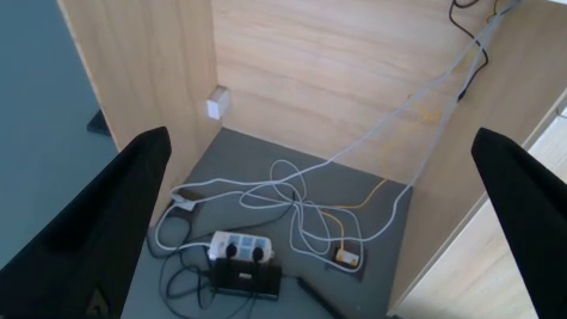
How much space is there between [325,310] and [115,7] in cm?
87.8

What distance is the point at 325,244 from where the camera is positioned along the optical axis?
1193 millimetres

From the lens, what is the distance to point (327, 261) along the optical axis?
3.811 feet

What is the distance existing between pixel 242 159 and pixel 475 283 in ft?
2.628

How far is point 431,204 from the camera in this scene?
0.963 m

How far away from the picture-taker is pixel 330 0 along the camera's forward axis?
960 mm

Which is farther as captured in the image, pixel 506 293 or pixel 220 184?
pixel 220 184

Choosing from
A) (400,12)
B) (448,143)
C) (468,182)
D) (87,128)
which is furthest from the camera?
(87,128)

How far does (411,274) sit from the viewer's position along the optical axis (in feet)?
3.096

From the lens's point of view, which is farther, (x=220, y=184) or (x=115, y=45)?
(x=220, y=184)

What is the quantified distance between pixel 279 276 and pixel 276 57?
0.613 m

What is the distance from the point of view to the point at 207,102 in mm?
1257

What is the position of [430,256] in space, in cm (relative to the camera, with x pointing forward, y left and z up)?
(82.9, -31.1, -20.3)

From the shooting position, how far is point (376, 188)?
4.305 ft

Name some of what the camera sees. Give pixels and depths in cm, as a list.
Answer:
- power strip (239, 250): 114.4 cm

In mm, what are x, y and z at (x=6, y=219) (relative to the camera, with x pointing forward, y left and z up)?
(1197, 803, -174)

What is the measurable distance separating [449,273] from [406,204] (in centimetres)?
48.6

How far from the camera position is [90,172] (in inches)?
51.71
